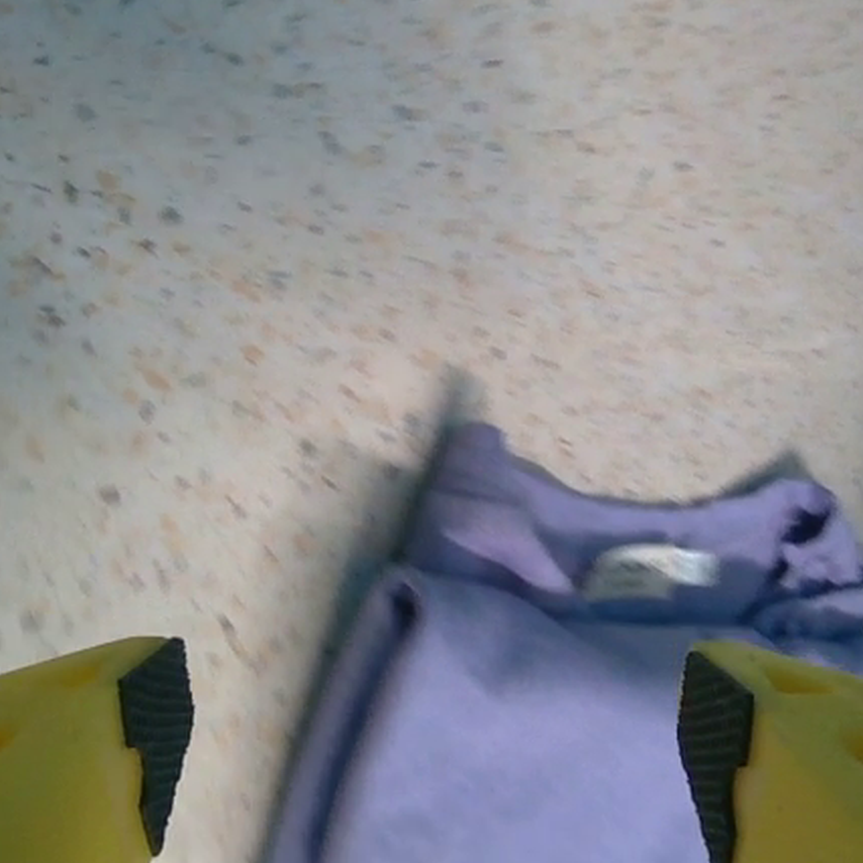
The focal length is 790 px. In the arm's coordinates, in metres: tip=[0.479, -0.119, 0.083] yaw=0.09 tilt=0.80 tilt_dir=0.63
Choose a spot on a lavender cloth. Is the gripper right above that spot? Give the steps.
Lavender cloth: pixel (492, 734)
Where the gripper would land: (184, 549)
Gap right in the image ≈ 0.051 m
Gap up in the image ≈ -0.041 m
Image right, in the arm's axes = (cos(yaw), sin(yaw)) = (cos(0.09), sin(0.09)) = (0.996, 0.090)
Image up, in the arm's axes = (-sin(yaw), cos(yaw)) = (-0.090, 0.996)
Move = gap right × image right + gap up × image up = 0.051 × (0.996, 0.090) + (-0.041) × (-0.090, 0.996) = (0.054, -0.036) m
New position = tip + move = (0.479, -0.119) + (0.054, -0.036) = (0.533, -0.155) m
Distance to move = √(0.054² + (-0.036)²) = 0.065 m
Lined up (within 0.02 m)? 0.065 ≥ 0.02, so no
